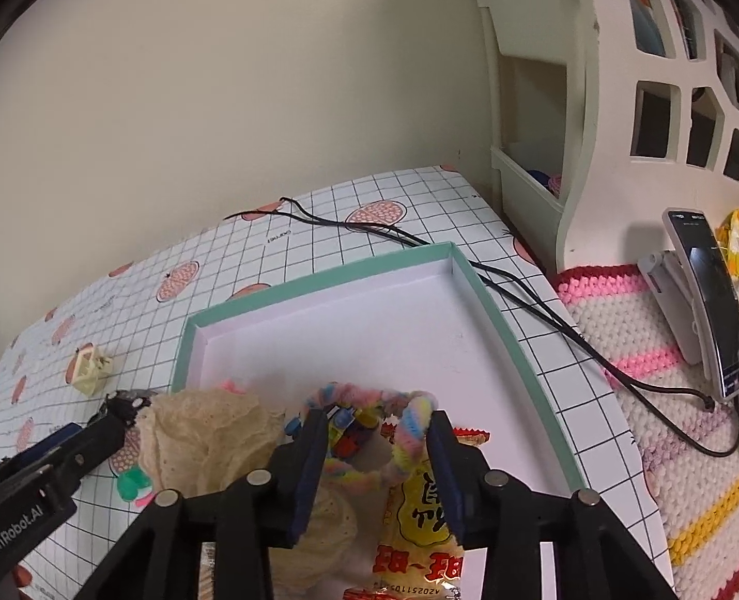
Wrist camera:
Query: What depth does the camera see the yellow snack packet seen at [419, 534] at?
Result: 10.6 centimeters
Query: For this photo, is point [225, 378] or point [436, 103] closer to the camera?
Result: Point [225, 378]
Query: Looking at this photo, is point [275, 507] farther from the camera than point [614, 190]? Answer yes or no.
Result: No
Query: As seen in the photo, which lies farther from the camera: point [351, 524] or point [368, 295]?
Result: Point [368, 295]
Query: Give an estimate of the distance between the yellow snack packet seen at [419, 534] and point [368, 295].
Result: 17.7 centimeters
